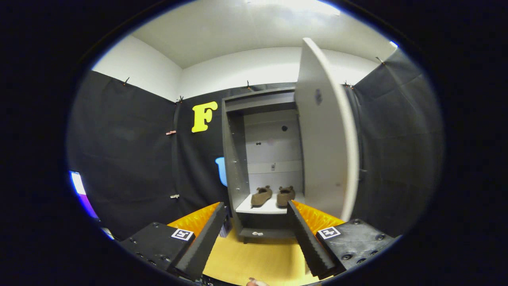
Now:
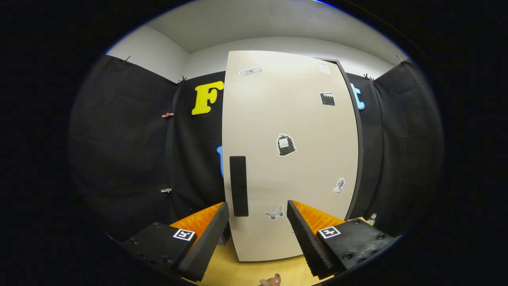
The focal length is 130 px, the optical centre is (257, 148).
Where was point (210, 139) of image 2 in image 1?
[210, 152]
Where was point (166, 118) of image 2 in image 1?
[170, 135]
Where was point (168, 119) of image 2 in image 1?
[172, 136]
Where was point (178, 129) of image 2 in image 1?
[181, 145]
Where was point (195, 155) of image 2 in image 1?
[197, 166]
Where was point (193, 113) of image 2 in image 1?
[192, 130]
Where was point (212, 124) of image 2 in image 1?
[210, 138]
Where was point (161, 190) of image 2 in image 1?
[170, 196]
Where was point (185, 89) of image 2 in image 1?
[184, 108]
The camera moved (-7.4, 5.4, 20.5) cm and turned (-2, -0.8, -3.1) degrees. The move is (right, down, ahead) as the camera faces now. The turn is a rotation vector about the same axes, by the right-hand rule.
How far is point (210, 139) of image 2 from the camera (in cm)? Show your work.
In image 1: (210, 152)
Lens distortion: small
Corrected for the turn = (210, 152) rotated by (2, 0.8, 3.1) degrees = (212, 145)
Parallax in y = 145 - 139 = 6 px, too small to triangulate
Depth: about 82.1 cm
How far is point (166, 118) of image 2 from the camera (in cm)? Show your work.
In image 1: (170, 135)
Lens distortion: too large to triangulate
Depth: about 82.4 cm
